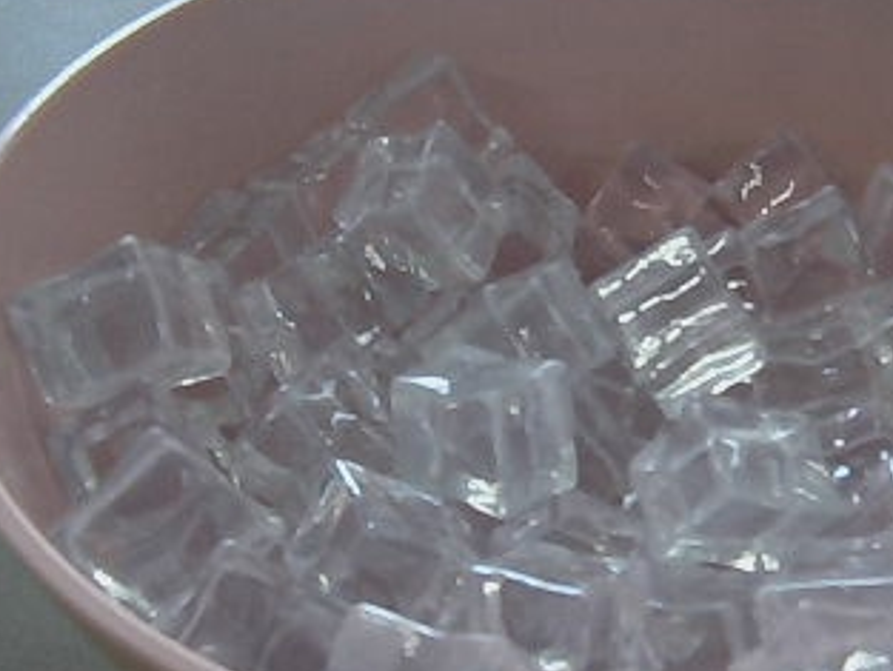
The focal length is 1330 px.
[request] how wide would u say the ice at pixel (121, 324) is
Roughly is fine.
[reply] 2 cm
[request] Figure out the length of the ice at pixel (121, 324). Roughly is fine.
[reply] 3 cm
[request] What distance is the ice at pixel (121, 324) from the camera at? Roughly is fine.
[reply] 20 cm
